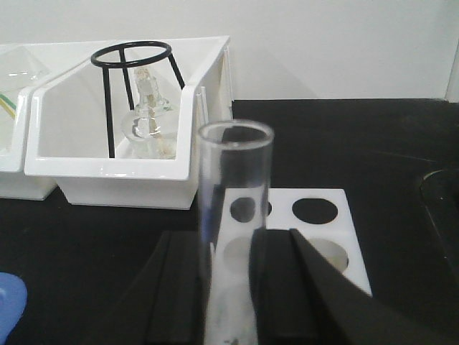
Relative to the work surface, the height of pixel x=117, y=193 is 2.0 cm.
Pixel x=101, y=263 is 0.0 cm above the work surface.
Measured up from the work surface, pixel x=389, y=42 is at 8.2 cm.
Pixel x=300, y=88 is 1.7 cm above the work surface.
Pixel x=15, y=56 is 10.1 cm above the work surface.
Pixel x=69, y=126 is 6.8 cm above the work surface.
